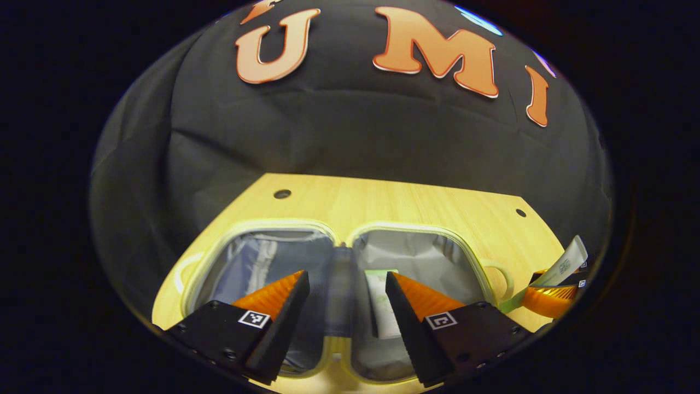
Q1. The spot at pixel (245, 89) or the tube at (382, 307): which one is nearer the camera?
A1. tube at (382, 307)

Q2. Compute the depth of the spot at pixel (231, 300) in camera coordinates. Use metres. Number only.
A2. 0.188

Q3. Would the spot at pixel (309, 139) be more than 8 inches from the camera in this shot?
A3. yes

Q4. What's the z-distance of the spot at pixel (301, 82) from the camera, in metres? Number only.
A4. 0.356

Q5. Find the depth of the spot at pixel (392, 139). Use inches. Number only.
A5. 17.9

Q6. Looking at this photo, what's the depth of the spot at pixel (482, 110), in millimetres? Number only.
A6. 326

